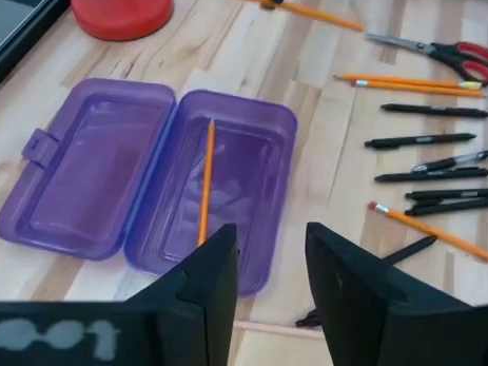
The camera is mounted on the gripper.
Q1. The black pen at column 387, row 143 sits toward which compass direction, east or west, if this photo was taken with the camera level and looking south?
A1. west

Q2. Which half of the frame is the worse place to drop a tool that must not touch the orange pencil at column 362, row 82, right or left?
A2. right

Q3. Seen from the wrist camera, should the robot steer its gripper right or left to approach the orange pencil at column 362, row 82?
A3. right

Q4. Would packing the black pen at column 387, row 143 away shrink the tally of items left of the gripper in the camera's view?
A4. no

Q5. If the picture loses rows of pixels from its top, does the orange pencil at column 362, row 82 outlast the black pen at column 387, row 143?
A5. no

